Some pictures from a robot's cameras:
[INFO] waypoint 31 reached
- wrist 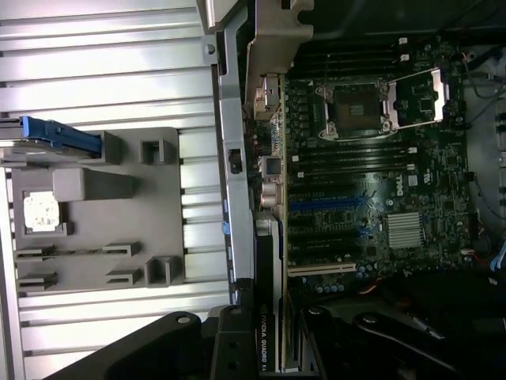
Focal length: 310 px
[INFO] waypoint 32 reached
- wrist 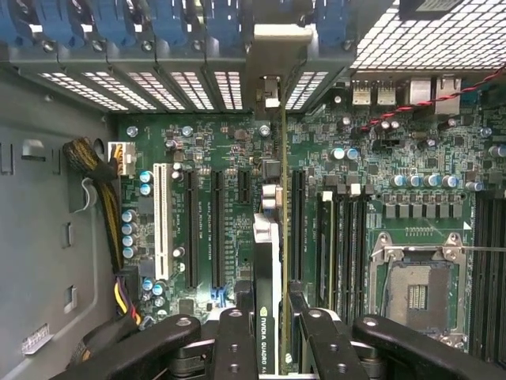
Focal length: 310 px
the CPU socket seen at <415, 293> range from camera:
24 cm
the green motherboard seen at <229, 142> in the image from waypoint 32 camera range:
24 cm
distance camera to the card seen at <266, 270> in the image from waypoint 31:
14 cm
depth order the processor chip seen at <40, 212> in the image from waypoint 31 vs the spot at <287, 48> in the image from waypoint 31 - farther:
the processor chip seen at <40, 212> in the image from waypoint 31
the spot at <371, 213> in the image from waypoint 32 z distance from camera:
24 cm
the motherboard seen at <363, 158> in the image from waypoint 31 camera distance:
40 cm
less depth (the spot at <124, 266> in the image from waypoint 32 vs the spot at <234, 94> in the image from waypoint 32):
the spot at <234, 94> in the image from waypoint 32
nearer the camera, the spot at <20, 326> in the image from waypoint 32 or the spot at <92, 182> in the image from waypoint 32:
the spot at <20, 326> in the image from waypoint 32
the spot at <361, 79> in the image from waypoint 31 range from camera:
40 cm
